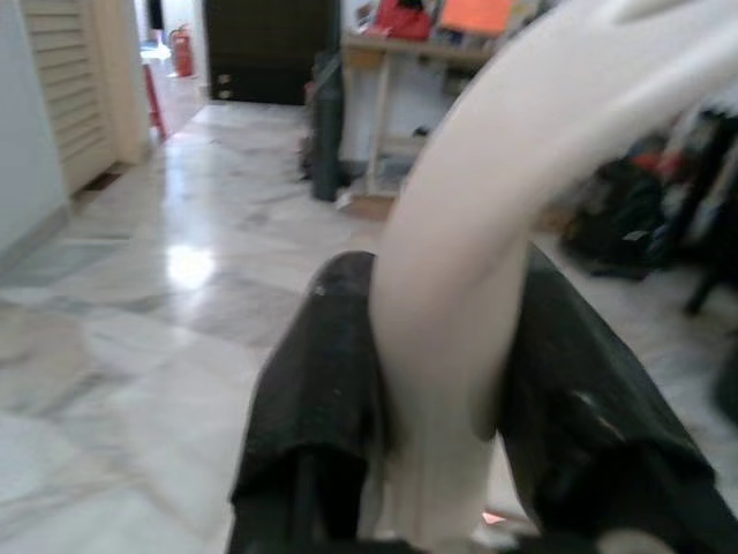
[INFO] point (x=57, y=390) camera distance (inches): 39.9
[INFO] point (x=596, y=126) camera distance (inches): 2.8
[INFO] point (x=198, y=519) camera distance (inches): 32.1
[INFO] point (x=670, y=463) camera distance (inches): 2.8
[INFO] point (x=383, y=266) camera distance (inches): 2.5
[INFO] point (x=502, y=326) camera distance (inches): 2.4
